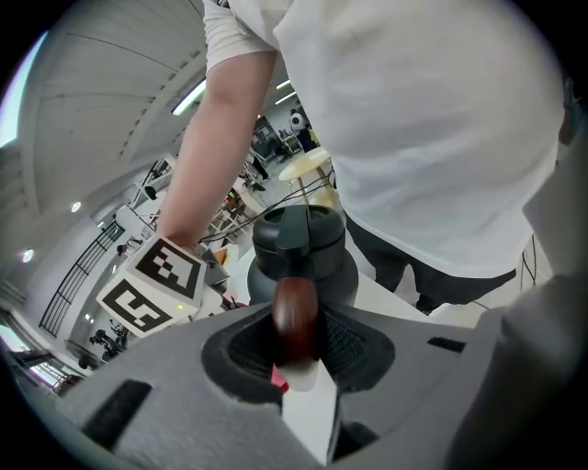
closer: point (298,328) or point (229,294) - point (298,328)
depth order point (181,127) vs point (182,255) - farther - point (181,127)
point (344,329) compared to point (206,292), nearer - point (344,329)
